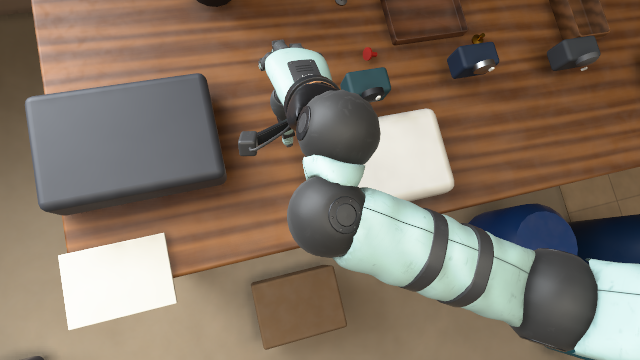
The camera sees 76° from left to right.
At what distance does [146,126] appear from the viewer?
706 mm

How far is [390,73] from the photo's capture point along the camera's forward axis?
90.6 cm

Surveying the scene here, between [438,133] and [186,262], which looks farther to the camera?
[438,133]

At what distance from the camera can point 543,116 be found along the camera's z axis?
0.954m

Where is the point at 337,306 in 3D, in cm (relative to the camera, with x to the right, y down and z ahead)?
(6.2, 44.6, 145.3)

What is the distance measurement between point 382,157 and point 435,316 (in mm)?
1131

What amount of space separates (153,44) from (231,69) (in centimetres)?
16.0

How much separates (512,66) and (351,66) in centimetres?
39.0

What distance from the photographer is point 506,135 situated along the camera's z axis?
0.928 m

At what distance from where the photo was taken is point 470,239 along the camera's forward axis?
0.369 m

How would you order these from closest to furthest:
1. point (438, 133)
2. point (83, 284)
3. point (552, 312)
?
point (552, 312) < point (83, 284) < point (438, 133)

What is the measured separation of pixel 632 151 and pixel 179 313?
1487mm

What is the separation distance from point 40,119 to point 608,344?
2.668 ft

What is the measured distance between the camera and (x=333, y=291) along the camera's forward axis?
1460 mm

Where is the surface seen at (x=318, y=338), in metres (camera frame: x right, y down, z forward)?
(-0.006, 0.614, 1.595)

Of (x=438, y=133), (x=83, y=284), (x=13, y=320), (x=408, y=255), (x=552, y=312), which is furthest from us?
(x=13, y=320)

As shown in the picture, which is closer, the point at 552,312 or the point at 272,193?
the point at 552,312

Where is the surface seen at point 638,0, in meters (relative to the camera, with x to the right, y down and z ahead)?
(0.827, -0.466, 1.070)

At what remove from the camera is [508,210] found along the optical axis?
1.571 m

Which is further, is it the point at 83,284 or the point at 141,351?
the point at 141,351

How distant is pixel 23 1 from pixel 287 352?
1671mm

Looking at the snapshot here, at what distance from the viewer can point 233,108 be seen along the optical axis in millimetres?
830

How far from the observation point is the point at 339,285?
5.402 feet
